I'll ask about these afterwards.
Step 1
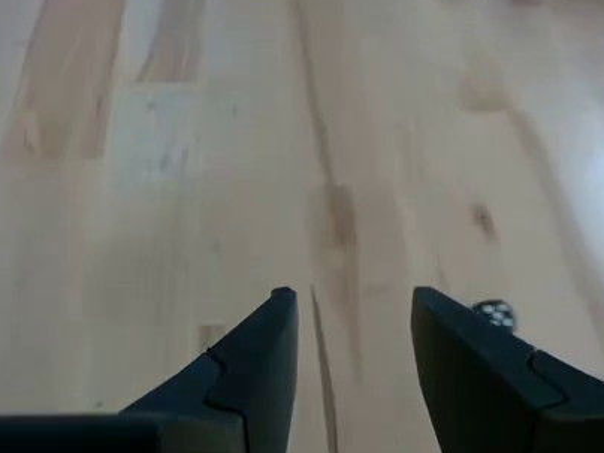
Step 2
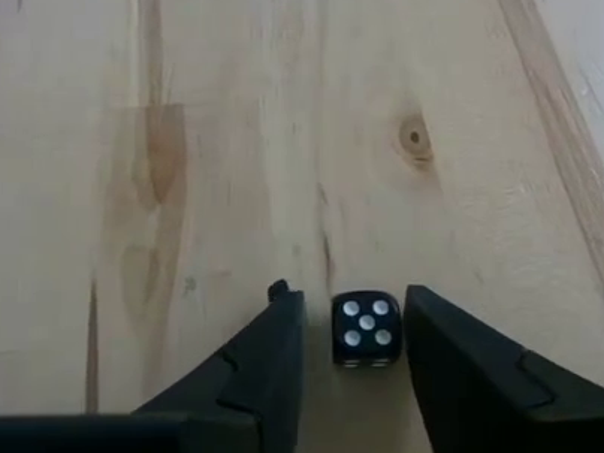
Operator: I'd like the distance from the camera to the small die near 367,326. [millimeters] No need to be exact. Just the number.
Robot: 105
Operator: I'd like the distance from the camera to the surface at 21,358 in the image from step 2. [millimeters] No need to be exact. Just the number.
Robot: 110
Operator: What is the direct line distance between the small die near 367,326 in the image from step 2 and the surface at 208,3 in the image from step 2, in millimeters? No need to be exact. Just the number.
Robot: 110
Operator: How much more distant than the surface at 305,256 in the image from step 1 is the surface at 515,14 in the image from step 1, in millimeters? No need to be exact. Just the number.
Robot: 108
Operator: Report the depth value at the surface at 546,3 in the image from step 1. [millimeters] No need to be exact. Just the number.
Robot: 324
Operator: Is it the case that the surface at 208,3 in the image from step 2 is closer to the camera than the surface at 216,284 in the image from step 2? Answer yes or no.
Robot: No
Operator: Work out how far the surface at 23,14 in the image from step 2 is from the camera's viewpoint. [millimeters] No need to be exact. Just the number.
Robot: 152
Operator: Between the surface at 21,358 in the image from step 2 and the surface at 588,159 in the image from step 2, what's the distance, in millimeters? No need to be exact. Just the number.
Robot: 147
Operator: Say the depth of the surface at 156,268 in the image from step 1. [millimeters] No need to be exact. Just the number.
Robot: 196
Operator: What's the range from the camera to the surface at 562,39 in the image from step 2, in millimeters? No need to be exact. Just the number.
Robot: 142
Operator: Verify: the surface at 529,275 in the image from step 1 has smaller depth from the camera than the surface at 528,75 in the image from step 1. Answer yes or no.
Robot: Yes
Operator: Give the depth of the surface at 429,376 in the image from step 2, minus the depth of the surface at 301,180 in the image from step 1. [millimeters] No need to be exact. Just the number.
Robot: -138
